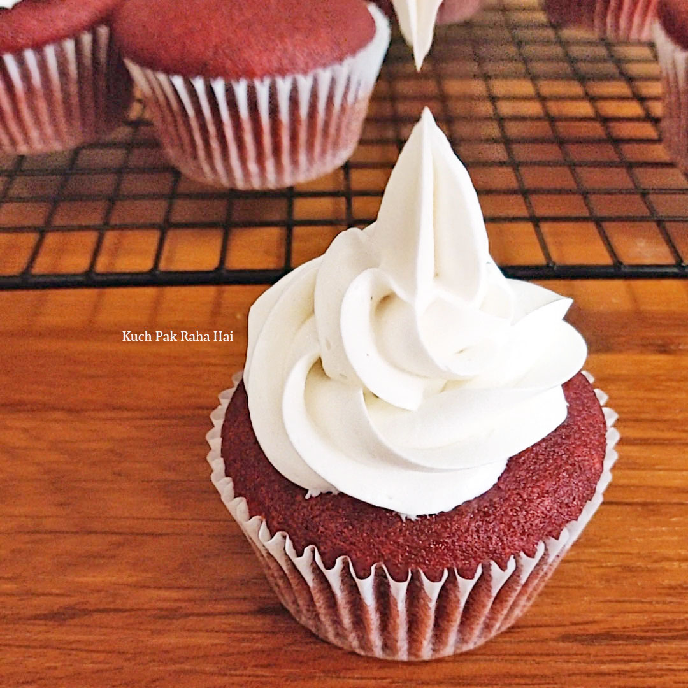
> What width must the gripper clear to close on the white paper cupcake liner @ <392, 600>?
6.0 cm
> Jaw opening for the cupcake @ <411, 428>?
6.7 cm
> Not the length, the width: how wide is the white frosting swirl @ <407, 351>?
5.6 cm
